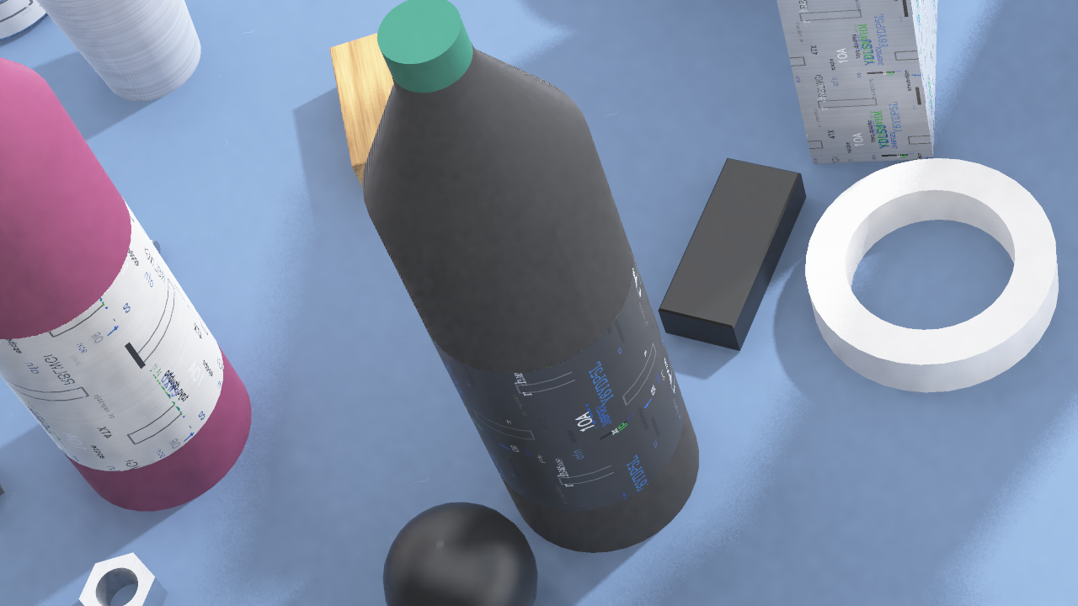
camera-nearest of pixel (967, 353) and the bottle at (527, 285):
The bottle at (527, 285)
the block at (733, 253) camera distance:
41 inches
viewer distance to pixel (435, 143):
31 inches
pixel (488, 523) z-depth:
38 inches
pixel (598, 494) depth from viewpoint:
38 inches
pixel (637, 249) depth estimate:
43 inches
